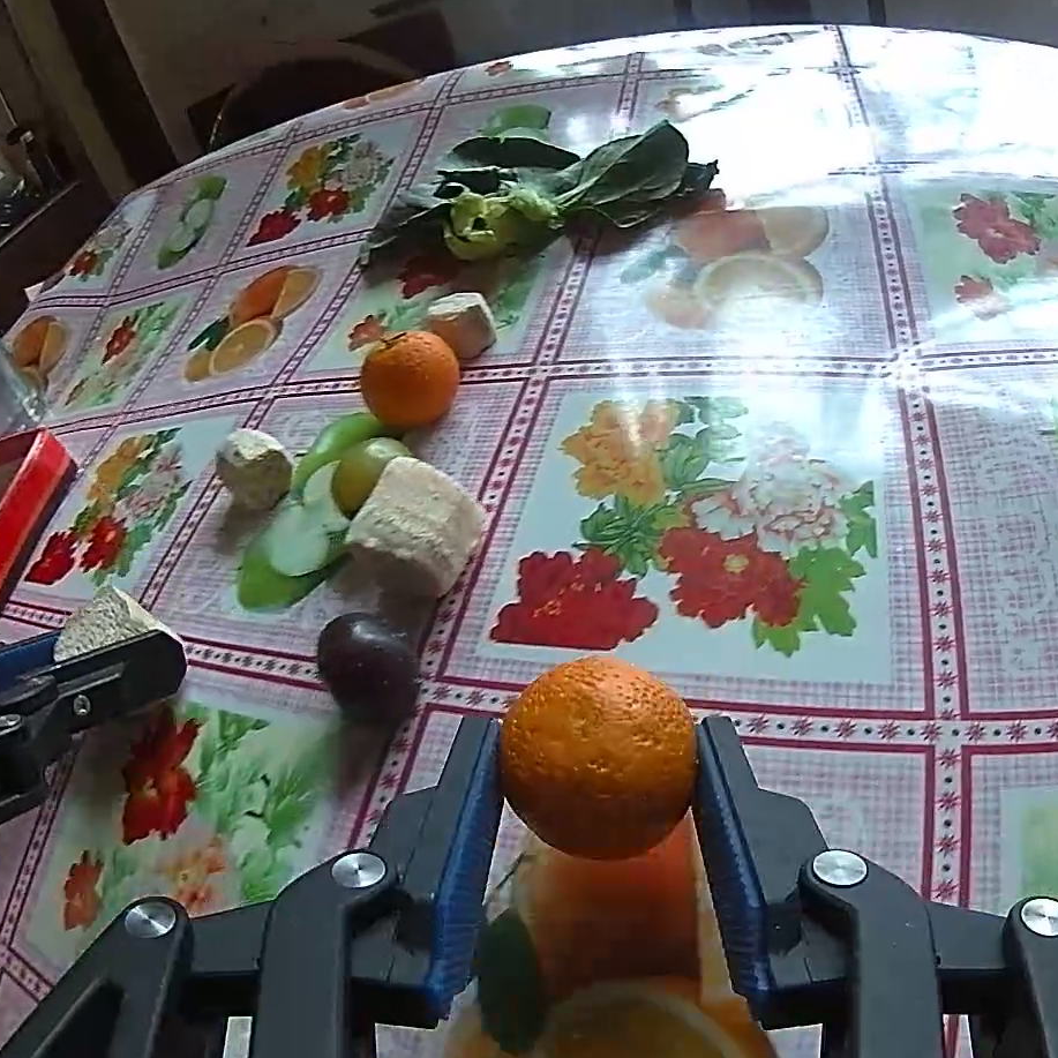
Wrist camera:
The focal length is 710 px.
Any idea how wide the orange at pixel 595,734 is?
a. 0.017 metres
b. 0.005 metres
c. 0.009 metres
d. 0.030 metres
d. 0.030 metres
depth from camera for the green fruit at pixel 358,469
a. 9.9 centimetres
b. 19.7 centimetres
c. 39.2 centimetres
b. 19.7 centimetres
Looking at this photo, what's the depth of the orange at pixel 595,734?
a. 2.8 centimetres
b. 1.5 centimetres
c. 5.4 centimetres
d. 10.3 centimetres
d. 10.3 centimetres
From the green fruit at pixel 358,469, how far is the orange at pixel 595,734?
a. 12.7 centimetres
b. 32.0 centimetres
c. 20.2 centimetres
a. 12.7 centimetres
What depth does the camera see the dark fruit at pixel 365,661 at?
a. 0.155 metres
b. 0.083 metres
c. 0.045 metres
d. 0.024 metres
a. 0.155 metres
